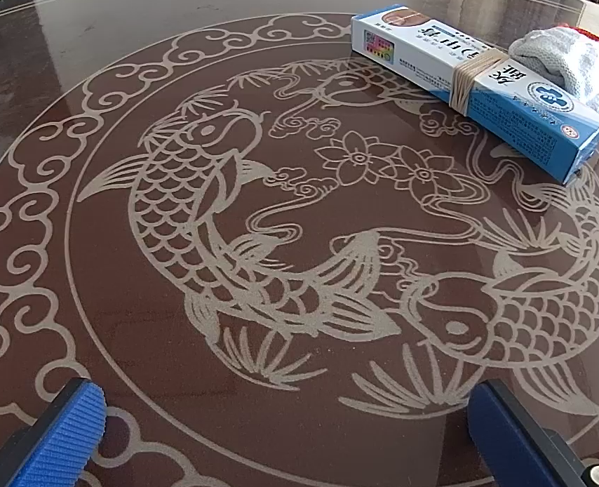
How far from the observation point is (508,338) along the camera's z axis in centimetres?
12.7

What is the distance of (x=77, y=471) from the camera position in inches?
3.37

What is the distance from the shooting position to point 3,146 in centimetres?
18.4

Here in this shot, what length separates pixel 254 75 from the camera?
21.7 cm

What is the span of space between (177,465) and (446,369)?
82 millimetres

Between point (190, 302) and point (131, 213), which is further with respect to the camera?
point (131, 213)

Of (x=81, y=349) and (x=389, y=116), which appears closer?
(x=81, y=349)

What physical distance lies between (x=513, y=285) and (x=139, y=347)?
0.126 metres

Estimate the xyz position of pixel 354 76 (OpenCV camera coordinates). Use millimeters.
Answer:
(30, -89, 218)

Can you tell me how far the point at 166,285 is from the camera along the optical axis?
13.6 cm

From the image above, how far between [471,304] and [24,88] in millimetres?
272

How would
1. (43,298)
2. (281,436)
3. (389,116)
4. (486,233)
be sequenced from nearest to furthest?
1. (281,436)
2. (43,298)
3. (486,233)
4. (389,116)

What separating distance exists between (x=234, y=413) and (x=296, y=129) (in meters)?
0.124

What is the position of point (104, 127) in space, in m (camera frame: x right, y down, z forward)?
(-0.094, -0.057, 0.189)

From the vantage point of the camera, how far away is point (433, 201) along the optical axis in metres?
0.163

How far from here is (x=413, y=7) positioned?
295 mm

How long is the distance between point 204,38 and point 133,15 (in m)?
0.088

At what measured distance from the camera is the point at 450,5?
1.007 feet

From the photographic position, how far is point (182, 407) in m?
0.112

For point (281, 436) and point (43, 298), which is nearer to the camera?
point (281, 436)

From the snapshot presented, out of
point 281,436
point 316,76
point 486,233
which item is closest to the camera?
point 281,436

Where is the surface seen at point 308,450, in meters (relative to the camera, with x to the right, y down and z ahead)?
(0.003, 0.055, 0.106)

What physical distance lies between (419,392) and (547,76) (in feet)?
0.569
